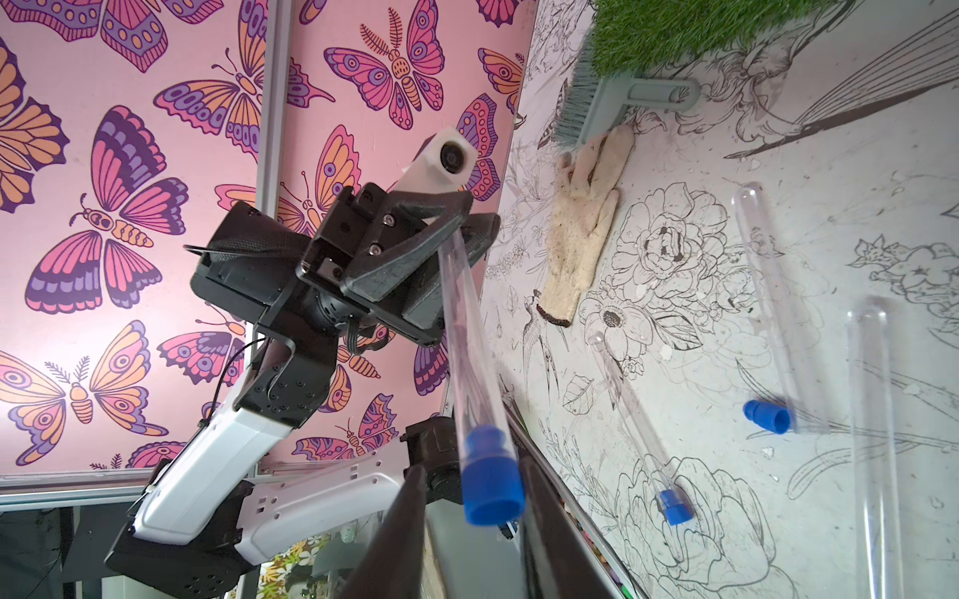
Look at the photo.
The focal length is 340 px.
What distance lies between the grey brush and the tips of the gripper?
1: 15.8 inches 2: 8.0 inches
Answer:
1
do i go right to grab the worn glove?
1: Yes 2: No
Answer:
1
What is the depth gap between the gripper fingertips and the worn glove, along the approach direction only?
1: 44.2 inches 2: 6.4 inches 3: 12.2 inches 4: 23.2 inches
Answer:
3
